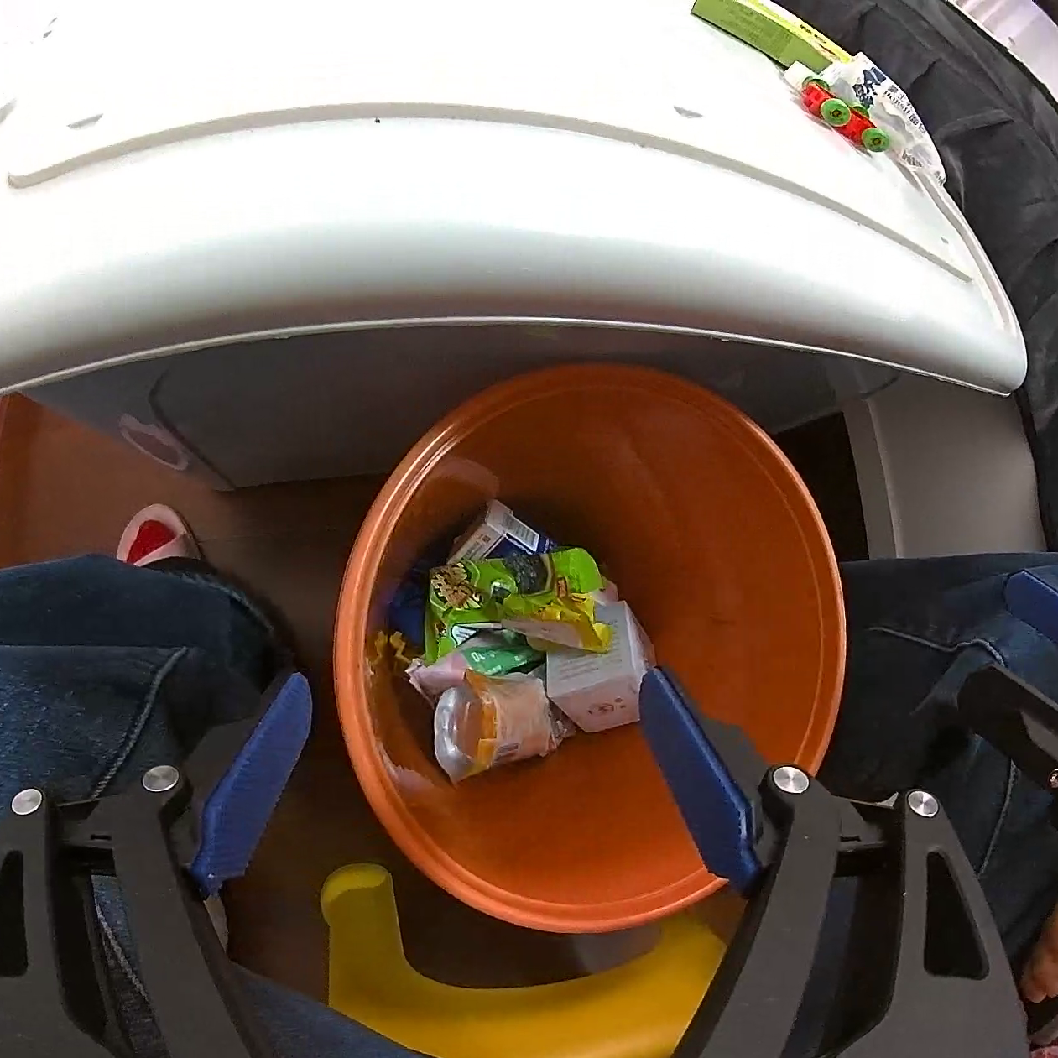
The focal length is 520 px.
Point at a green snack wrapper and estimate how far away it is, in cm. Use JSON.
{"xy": [485, 588], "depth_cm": 30.3}
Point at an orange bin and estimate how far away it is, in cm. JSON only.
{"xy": [630, 463], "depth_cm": 26.8}
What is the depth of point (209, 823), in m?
0.061
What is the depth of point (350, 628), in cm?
17.2
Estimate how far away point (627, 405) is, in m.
0.226
